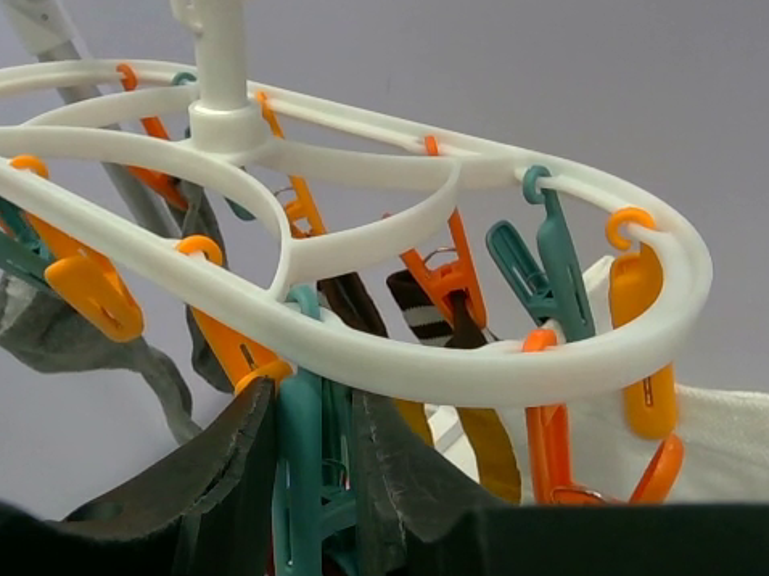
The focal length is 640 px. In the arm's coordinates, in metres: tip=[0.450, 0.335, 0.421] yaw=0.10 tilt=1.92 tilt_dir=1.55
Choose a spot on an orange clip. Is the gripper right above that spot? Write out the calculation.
Orange clip: at (636, 272)
Going straight down, the gripper lands at: (315, 391)
Offset right in the image ≈ 0.088 m
Offset up in the image ≈ 0.038 m
Image right, in the arm's axes = (cos(yaw), sin(yaw)) = (cos(0.10), sin(0.10)) = (0.995, 0.100)
Image up, in the arm's axes = (-sin(yaw), cos(yaw)) = (-0.100, 0.995)
Move = offset right × image right + offset up × image up = 0.088 × (0.995, 0.100) + 0.038 × (-0.100, 0.995) = (0.084, 0.047) m
Target = tip + move = (0.450, 0.335) + (0.084, 0.047) = (0.534, 0.382) m
Distance to move = √(0.084² + 0.047²) = 0.096 m
Lined up (within 0.02 m)? 0.096 ≥ 0.02, so no
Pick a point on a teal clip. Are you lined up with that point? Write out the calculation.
Teal clip: at (554, 295)
Going straight down, the gripper lands at: (315, 391)
Offset right in the image ≈ 0.069 m
Offset up in the image ≈ 0.059 m
Image right, in the arm's axes = (cos(yaw), sin(yaw)) = (cos(0.10), sin(0.10)) = (0.995, 0.100)
Image up, in the arm's axes = (-sin(yaw), cos(yaw)) = (-0.100, 0.995)
Move = offset right × image right + offset up × image up = 0.069 × (0.995, 0.100) + 0.059 × (-0.100, 0.995) = (0.063, 0.066) m
Target = tip + move = (0.450, 0.335) + (0.063, 0.066) = (0.513, 0.401) m
Distance to move = √(0.063² + 0.066²) = 0.091 m
Lined up (within 0.02 m)? 0.091 ≥ 0.02, so no
